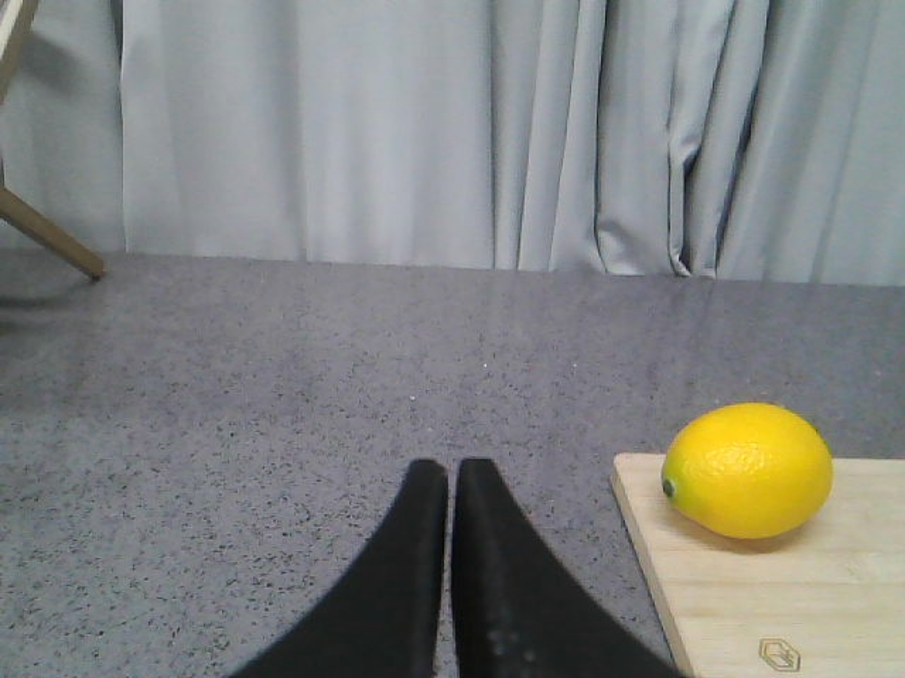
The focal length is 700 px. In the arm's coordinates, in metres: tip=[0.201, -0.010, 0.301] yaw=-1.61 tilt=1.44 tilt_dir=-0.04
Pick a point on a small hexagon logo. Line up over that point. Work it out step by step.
Small hexagon logo: pixel (778, 653)
Spot straight below the gripper: below the picture
Error right in the picture: about 0.150 m
Error up in the picture: about 0.110 m
Picture right, in the arm's axes = (cos(yaw), sin(yaw)) = (cos(-1.61), sin(-1.61)) = (-0.039, -0.999)
Picture up, in the arm's axes = (-sin(yaw), cos(yaw)) = (0.999, -0.039)
Move = error right * picture right + error up * picture up = 0.150 * (-0.039, -0.999) + 0.110 * (0.999, -0.039) = (0.104, -0.154) m
New position = tip + move = (0.201, -0.010) + (0.104, -0.154) = (0.305, -0.164) m
Distance to move = sqrt(0.104^2 + (-0.154)^2) = 0.186 m
Lined up already (within 0.02 m)? 0.186 >= 0.02, so no
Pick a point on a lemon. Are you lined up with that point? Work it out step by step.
Lemon: pixel (750, 466)
Spot straight below the gripper: below the picture
Error right in the picture: about 0.148 m
Error up in the picture: about 0.172 m
Picture right, in the arm's axes = (cos(yaw), sin(yaw)) = (cos(-1.61), sin(-1.61)) = (-0.039, -0.999)
Picture up, in the arm's axes = (-sin(yaw), cos(yaw)) = (0.999, -0.039)
Move = error right * picture right + error up * picture up = 0.148 * (-0.039, -0.999) + 0.172 * (0.999, -0.039) = (0.166, -0.155) m
New position = tip + move = (0.201, -0.010) + (0.166, -0.155) = (0.367, -0.165) m
Distance to move = sqrt(0.166^2 + (-0.155)^2) = 0.227 m
Lined up (within 0.02 m)? 0.227 >= 0.02, so no
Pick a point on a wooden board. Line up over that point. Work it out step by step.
Wooden board: pixel (806, 601)
Spot straight below the gripper: below the picture
Error right in the picture: about 0.175 m
Error up in the picture: about 0.139 m
Picture right, in the arm's axes = (cos(yaw), sin(yaw)) = (cos(-1.61), sin(-1.61)) = (-0.039, -0.999)
Picture up, in the arm's axes = (-sin(yaw), cos(yaw)) = (0.999, -0.039)
Move = error right * picture right + error up * picture up = 0.175 * (-0.039, -0.999) + 0.139 * (0.999, -0.039) = (0.132, -0.180) m
New position = tip + move = (0.201, -0.010) + (0.132, -0.180) = (0.333, -0.190) m
Distance to move = sqrt(0.132^2 + (-0.180)^2) = 0.223 m
Lined up already (within 0.02 m)? 0.223 >= 0.02, so no
